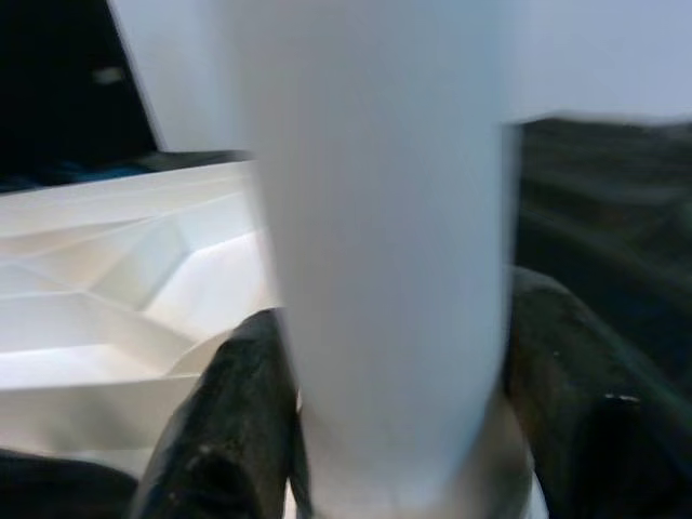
Q: How much distance separates the camera from the spot at (417,464) (millimetres)?
A: approx. 66 mm
Q: how far apart the spot at (422,316) and the spot at (376,469)
I need it in millimetres.
A: approx. 27 mm
Q: depth of the spot at (294,291)
I need it in millimetres.
A: approx. 61 mm
Q: Please tell me the depth of the spot at (442,377) as seen from the camera. I need it in millimetres.
A: approx. 62 mm
